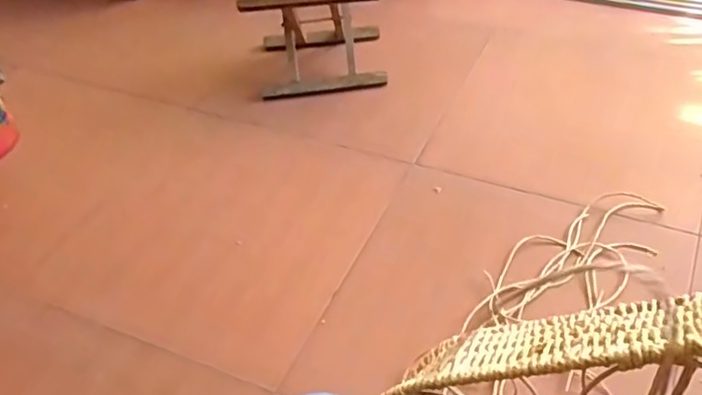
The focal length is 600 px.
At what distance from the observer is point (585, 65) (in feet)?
4.818

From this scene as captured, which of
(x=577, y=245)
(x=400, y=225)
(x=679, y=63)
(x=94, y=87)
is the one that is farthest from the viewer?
(x=94, y=87)

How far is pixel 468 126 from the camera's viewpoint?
4.466 feet

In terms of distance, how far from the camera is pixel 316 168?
1.333 meters

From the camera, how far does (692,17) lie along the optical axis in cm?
160.8

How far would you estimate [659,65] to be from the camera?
1.445 m

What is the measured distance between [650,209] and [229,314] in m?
0.822

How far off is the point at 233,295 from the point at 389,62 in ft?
2.459

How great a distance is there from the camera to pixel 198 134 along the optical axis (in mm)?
1475

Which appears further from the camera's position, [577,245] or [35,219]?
[35,219]

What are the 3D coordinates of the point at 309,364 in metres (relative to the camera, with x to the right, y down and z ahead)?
(-0.071, 0.292, 1.031)

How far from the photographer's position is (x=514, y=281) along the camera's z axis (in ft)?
3.493

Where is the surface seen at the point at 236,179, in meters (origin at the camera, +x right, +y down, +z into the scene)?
(-0.242, -0.034, 1.331)

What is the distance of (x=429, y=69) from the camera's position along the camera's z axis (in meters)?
1.519

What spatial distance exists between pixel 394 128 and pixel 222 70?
538 millimetres

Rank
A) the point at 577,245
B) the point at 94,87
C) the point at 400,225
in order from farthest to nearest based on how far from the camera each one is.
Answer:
the point at 94,87, the point at 400,225, the point at 577,245

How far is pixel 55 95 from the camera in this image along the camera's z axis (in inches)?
63.37

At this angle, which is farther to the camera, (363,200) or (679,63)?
(679,63)

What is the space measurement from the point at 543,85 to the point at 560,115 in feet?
0.364

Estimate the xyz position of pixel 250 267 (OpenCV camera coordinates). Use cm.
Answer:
(-18.9, 13.7, 116.2)

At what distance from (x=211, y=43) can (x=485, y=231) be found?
960mm

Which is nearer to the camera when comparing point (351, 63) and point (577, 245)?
point (577, 245)

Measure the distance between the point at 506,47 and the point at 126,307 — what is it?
42.89 inches
